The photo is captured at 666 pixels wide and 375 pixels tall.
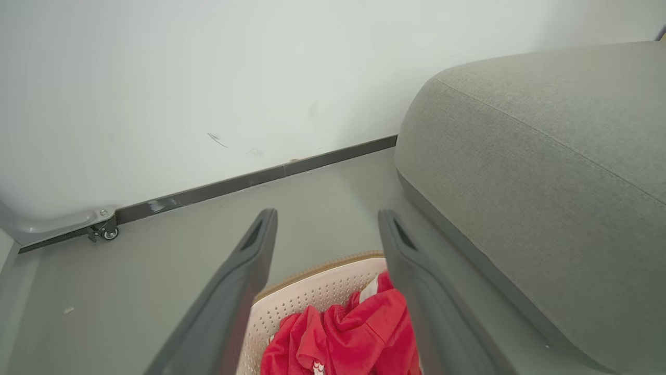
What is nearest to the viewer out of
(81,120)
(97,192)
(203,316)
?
(203,316)

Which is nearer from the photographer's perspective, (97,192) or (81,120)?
(81,120)

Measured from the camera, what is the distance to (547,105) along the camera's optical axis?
1.224ft

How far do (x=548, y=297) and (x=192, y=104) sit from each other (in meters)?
0.770

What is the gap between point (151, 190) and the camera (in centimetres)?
66.7

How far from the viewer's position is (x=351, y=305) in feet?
1.461

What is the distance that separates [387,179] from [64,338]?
836mm

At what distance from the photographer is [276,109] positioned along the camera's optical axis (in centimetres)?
67.9

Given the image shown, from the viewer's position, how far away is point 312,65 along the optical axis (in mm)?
647

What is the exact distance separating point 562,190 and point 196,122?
0.711 metres

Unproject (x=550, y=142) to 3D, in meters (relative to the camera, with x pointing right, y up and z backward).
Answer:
(0.304, 0.053, -0.347)

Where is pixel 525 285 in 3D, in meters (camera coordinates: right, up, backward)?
(0.317, -0.173, -0.409)

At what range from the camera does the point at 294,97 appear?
2.230 feet

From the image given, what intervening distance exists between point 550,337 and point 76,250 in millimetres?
1035

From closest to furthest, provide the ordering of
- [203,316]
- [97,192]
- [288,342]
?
[203,316], [288,342], [97,192]

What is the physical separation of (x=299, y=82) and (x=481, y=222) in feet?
1.717

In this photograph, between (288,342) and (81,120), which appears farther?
(81,120)

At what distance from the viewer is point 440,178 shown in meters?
0.524

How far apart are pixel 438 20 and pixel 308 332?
825 millimetres

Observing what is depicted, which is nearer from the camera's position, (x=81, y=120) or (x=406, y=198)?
(x=81, y=120)

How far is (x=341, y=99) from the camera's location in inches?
29.33

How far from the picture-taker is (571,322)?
0.352m

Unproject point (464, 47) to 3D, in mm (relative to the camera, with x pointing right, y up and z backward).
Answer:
(429, 432, -813)
